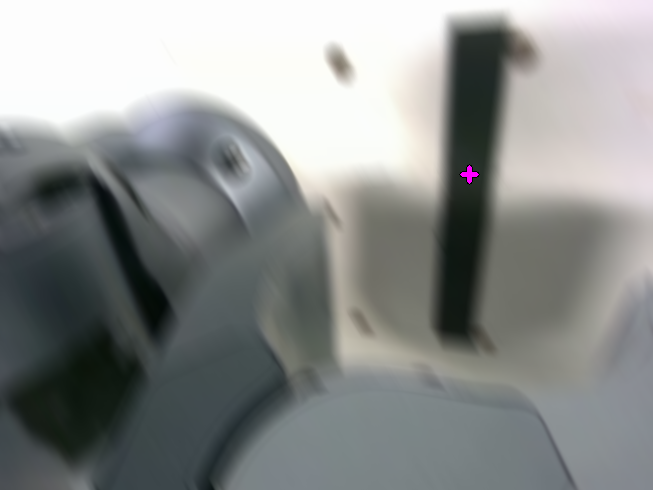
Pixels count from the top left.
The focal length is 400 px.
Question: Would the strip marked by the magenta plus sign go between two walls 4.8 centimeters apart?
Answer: yes

